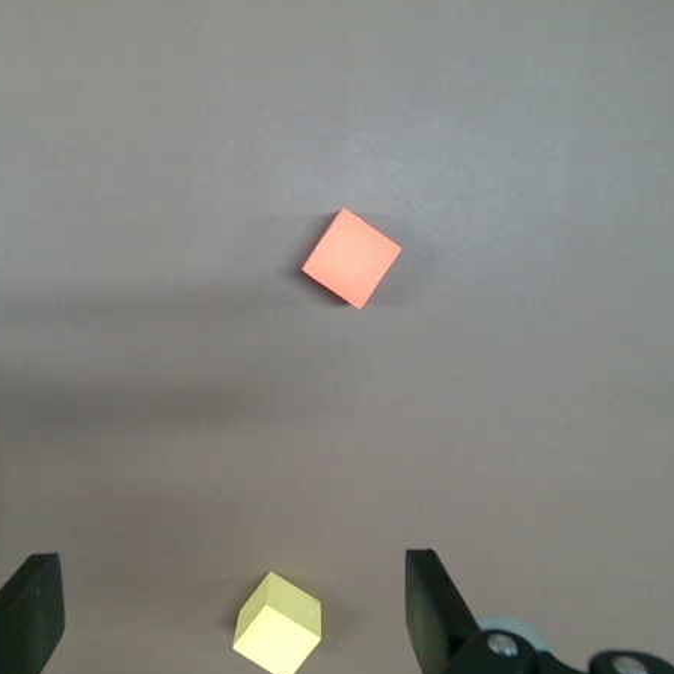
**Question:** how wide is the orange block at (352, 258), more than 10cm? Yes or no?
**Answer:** No.

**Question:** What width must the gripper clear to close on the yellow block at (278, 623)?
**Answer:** Approximately 7.9cm.

